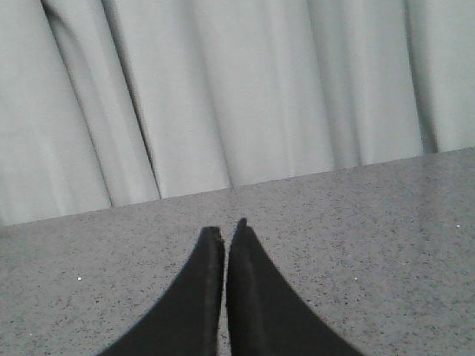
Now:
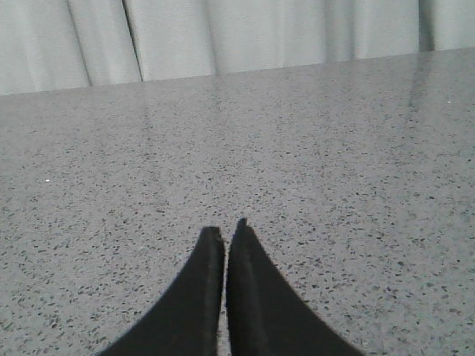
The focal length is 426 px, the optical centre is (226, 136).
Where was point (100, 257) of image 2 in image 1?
out of view
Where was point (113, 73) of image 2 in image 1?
[133, 193]
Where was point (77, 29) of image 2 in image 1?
[99, 156]
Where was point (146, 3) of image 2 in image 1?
[162, 129]
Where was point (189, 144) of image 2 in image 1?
hidden
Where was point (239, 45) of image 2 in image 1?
[251, 158]
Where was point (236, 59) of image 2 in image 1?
[248, 170]
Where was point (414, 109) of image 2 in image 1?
[426, 235]
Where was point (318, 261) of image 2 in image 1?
out of view
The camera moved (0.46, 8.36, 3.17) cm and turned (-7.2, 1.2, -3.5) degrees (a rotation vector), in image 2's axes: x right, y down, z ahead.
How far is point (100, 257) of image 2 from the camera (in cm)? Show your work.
Match in image 1: out of view, so can't triangulate
Depth by eye ≈ 25.5 cm
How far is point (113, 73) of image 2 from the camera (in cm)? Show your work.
Match in image 1: (133, 193)
Lens distortion: small
With the camera's turn undone = (133, 193) rotated by (7.2, -1.2, 3.5) degrees = (123, 133)
Shift in y = 133 − 73 = 60 px
Pixels from centre = 133 − 136 = -3 px
Depth = (focal length × move down − pixels from centre × move ahead) / shift = (426 × 8.36 − (-3) × 3.17) / 60 = (3561.36 − (-9.51)) / 60 = 3570.87 / 60 = 59.5 cm
